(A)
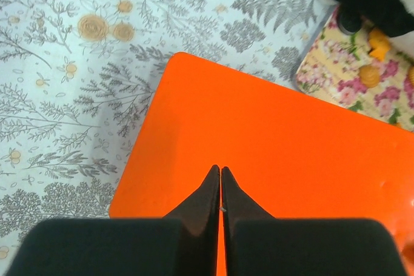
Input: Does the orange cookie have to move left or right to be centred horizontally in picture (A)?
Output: left
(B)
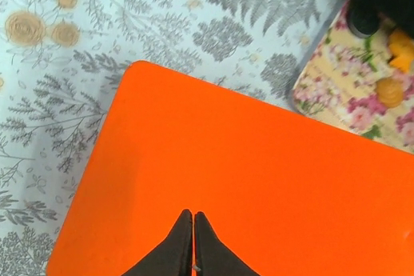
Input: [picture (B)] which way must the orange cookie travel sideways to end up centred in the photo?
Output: left
